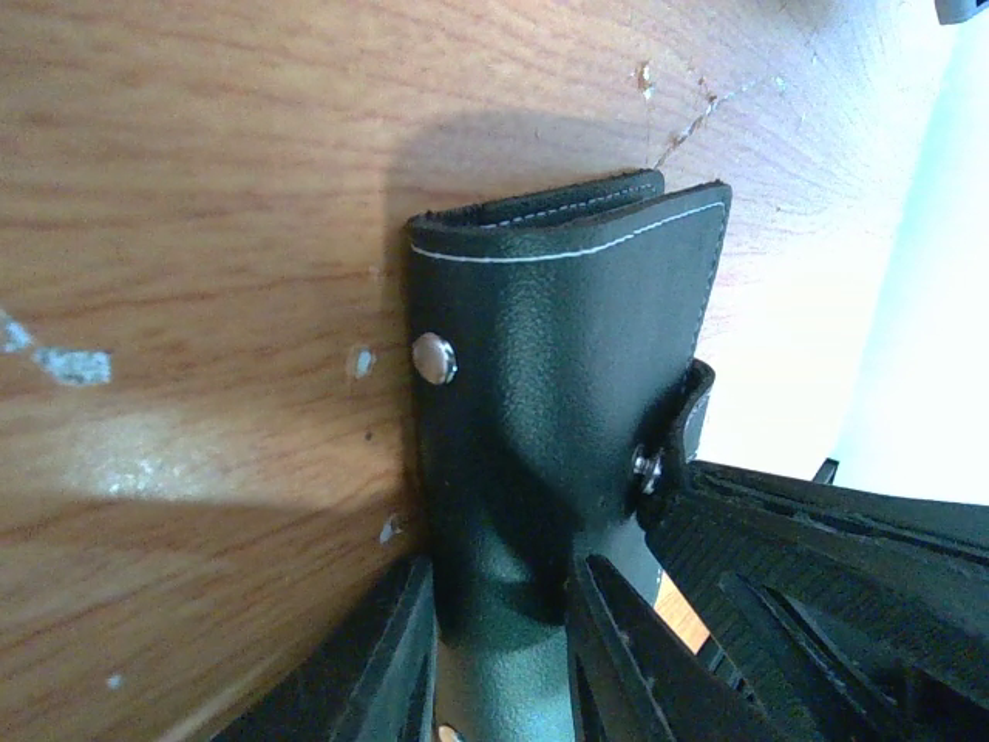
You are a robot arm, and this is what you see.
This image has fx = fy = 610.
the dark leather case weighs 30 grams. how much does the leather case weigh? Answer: 30 grams
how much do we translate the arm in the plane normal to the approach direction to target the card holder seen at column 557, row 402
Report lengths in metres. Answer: 0.008 meters right and 0.034 meters up to line up with the card holder seen at column 557, row 402.
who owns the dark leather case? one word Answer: unknown
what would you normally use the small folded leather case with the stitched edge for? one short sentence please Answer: it looks like a wallet or card holder, so it's for carrying things like cards or cash.
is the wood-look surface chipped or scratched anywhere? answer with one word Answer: yes
